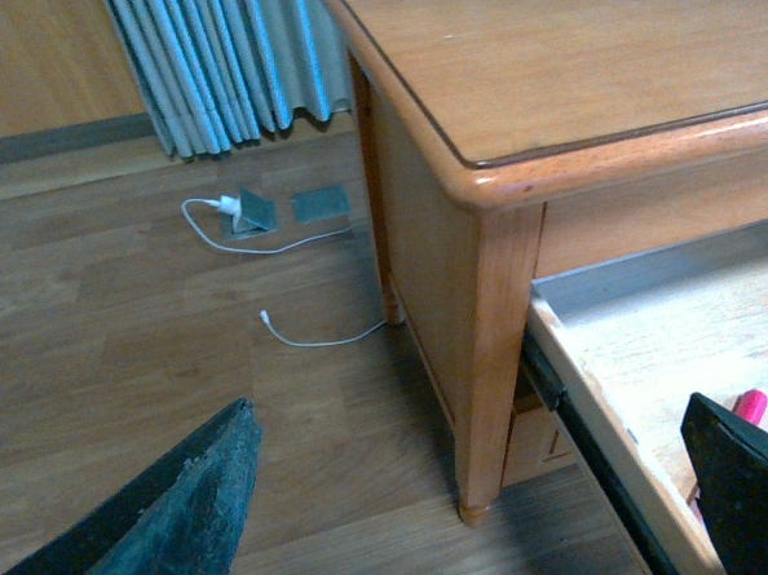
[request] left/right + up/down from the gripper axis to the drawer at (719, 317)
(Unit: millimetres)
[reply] It's 250 millimetres right and 147 millimetres down in the gripper's frame.
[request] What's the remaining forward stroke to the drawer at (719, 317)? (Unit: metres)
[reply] 0.297 metres more.
